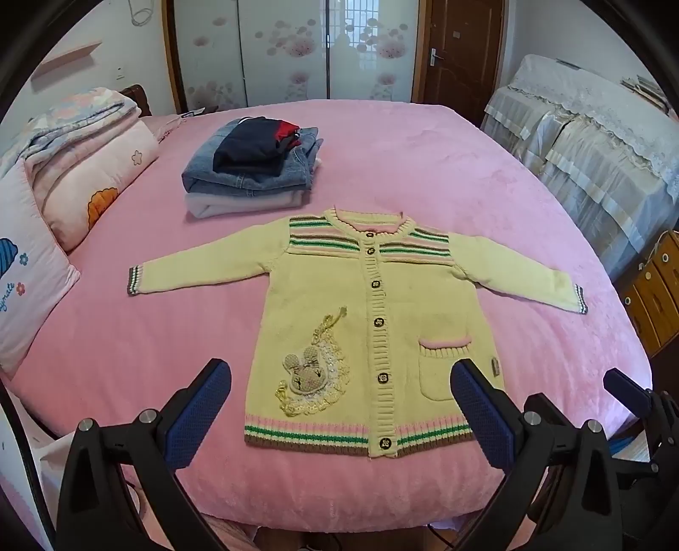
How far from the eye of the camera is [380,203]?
1.704ft

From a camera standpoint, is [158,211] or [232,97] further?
[232,97]

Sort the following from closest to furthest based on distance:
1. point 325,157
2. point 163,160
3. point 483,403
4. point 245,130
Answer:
point 483,403 < point 245,130 < point 325,157 < point 163,160

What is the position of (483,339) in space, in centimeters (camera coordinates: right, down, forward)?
(19.8, 7.1, 31.3)

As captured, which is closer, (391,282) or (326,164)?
(391,282)

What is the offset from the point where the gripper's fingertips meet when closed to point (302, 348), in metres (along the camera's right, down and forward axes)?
(-0.044, 0.040, 0.185)

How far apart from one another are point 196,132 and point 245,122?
81.8 centimetres

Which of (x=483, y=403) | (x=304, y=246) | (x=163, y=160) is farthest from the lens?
(x=163, y=160)

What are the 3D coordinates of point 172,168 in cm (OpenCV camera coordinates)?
(-60.1, -43.3, 73.1)

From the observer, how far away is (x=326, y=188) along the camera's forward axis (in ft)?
1.847

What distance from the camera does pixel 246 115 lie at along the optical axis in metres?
1.129

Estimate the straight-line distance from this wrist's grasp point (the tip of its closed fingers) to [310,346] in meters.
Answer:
0.194

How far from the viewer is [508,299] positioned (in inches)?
14.39

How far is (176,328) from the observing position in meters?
0.334

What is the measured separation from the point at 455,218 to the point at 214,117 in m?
1.481

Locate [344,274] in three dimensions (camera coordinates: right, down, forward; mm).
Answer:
(9, -21, 389)

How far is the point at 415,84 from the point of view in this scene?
161.5cm

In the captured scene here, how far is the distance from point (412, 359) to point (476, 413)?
8.75 inches

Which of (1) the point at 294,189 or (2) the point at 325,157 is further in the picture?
(2) the point at 325,157

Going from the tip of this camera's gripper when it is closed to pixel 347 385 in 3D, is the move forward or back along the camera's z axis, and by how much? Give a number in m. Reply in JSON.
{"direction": "forward", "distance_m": 0.155}

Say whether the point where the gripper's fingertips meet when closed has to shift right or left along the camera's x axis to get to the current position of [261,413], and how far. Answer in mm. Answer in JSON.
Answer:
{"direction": "left", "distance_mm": 87}

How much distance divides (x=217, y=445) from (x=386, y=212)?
0.482 metres

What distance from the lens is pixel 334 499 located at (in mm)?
211

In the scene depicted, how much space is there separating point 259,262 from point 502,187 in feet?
2.163

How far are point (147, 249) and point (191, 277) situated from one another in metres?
0.182

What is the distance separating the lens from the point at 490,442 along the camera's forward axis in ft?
0.225

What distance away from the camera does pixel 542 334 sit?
12.56 inches
